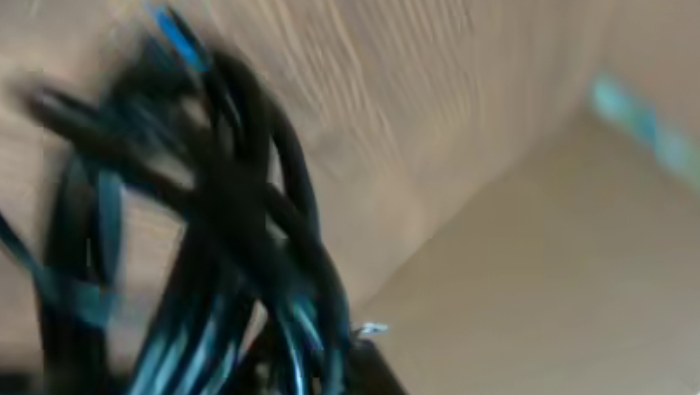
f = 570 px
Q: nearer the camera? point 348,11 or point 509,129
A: The closer one is point 348,11.
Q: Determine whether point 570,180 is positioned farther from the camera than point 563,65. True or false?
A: True.
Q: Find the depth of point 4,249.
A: 13.5 in from the camera.
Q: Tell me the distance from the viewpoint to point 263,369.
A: Roughly 3.1 in.
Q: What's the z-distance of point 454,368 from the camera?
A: I'd say 36.9 in.
